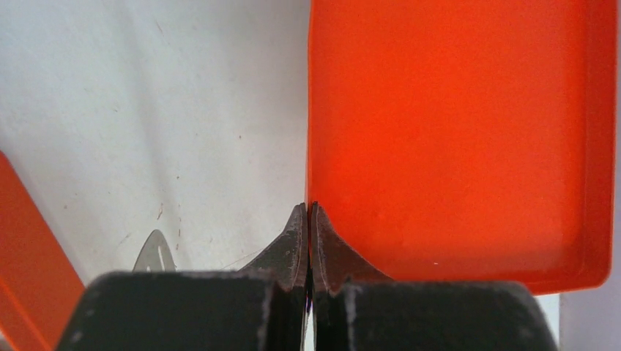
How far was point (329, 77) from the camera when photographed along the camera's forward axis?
174mm

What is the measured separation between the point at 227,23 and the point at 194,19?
0.063ft

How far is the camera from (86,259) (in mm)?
208

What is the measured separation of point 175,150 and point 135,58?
5.8 cm

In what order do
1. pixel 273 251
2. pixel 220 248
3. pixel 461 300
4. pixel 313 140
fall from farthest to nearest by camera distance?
1. pixel 220 248
2. pixel 313 140
3. pixel 273 251
4. pixel 461 300

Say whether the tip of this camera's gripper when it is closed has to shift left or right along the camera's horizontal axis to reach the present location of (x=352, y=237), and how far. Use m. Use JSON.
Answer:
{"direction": "right", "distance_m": 0.024}

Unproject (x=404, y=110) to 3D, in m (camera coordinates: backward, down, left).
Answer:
(-0.183, -0.038, -0.053)

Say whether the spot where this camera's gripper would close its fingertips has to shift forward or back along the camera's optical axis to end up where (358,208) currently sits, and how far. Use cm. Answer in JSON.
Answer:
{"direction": "forward", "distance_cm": 3.1}

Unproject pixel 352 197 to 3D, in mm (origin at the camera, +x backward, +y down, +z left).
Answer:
(-179, 12, -22)

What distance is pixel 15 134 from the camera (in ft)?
0.588

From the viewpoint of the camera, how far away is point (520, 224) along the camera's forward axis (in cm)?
20.3

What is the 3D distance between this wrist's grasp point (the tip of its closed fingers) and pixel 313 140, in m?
0.044

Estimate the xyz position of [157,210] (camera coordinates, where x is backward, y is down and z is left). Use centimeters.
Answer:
(-21.2, 2.3, 10.5)

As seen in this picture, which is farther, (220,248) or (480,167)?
(220,248)

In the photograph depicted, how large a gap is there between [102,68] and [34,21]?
3.7 cm

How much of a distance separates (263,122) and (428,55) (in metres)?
0.111

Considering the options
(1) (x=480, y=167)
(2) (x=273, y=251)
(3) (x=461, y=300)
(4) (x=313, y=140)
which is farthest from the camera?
(1) (x=480, y=167)

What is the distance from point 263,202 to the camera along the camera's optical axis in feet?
0.756

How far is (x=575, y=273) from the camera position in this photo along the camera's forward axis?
8.35 inches

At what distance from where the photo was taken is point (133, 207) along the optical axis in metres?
0.207

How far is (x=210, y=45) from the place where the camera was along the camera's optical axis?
0.194m

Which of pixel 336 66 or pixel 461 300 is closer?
pixel 461 300

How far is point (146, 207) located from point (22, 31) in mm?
116

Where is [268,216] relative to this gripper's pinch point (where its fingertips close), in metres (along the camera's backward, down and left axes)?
(-0.085, 0.014, 0.032)

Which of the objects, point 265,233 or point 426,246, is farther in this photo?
point 265,233

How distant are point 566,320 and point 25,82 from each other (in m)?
0.554

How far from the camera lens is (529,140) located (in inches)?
7.82
